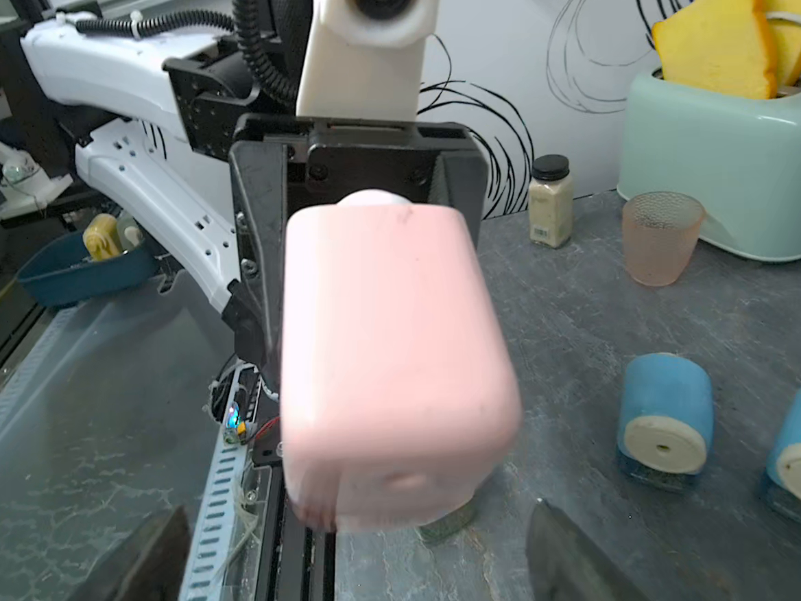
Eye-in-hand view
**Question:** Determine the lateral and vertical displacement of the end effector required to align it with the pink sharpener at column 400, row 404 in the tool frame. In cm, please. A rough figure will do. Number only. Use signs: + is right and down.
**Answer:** [1, -2]

